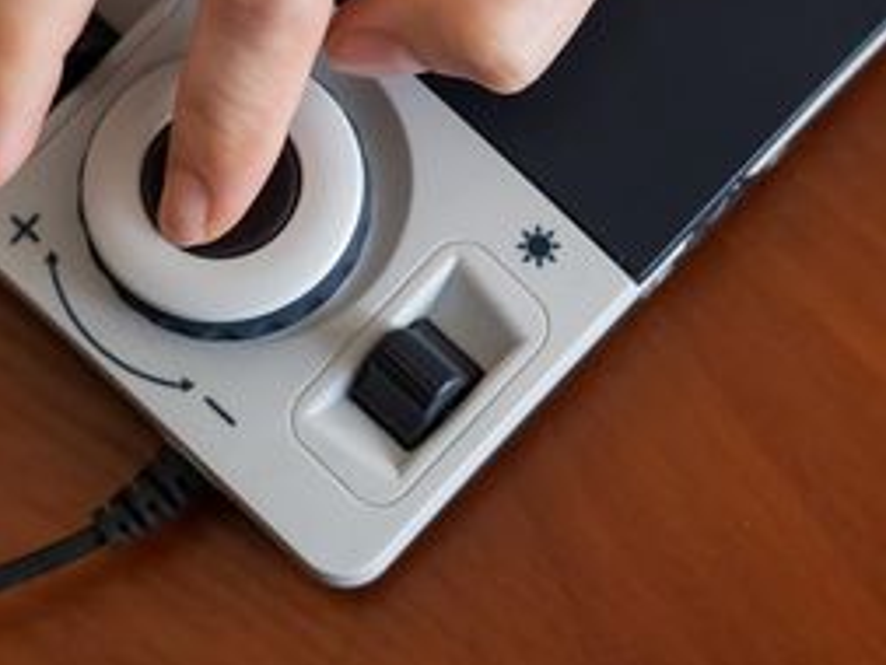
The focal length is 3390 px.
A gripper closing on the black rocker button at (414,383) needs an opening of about 16 mm.
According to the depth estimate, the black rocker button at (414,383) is 542 mm from the camera.
